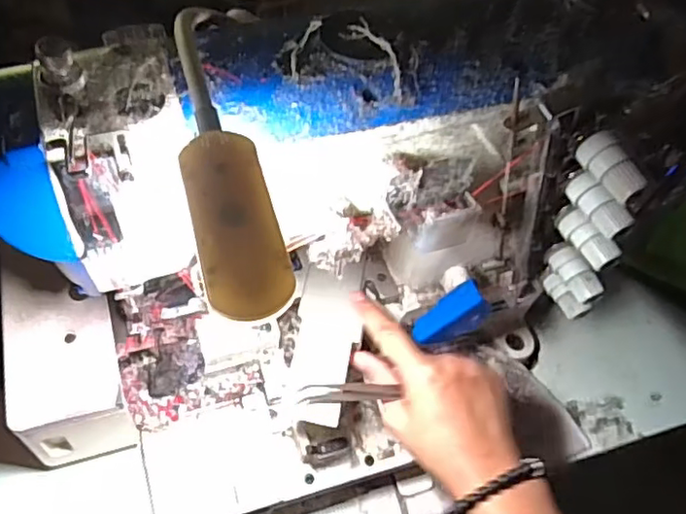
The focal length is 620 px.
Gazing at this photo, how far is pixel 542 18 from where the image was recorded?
34.3 cm

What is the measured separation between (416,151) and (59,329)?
288mm

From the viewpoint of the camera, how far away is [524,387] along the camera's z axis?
0.575 meters

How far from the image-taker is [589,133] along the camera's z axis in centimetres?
31.7

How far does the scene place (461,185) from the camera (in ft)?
1.100

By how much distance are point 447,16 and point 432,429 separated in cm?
25.6

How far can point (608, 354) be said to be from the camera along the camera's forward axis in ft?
2.008

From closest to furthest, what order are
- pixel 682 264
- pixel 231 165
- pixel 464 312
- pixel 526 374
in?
1. pixel 231 165
2. pixel 464 312
3. pixel 526 374
4. pixel 682 264

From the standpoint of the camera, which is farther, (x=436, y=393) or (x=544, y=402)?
(x=544, y=402)

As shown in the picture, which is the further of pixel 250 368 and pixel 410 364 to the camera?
pixel 250 368

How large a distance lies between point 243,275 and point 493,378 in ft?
0.881

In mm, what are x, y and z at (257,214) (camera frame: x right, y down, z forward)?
(-33, -16, 232)

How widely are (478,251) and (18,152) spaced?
1.060 feet

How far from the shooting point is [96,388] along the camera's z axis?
16.55 inches

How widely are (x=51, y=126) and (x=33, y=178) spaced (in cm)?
2.5

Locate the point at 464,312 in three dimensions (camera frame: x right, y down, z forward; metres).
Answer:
(0.087, 0.039, 0.462)

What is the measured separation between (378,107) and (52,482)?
0.399 m

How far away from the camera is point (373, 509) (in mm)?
501

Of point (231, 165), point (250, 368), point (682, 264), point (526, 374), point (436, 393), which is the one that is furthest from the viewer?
point (682, 264)

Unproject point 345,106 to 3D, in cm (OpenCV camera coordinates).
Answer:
(0.1, -7.4, 30.3)

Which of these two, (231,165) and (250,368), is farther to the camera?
(250,368)

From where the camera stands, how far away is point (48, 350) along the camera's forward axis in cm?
42.9

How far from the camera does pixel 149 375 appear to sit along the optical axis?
49.6 centimetres
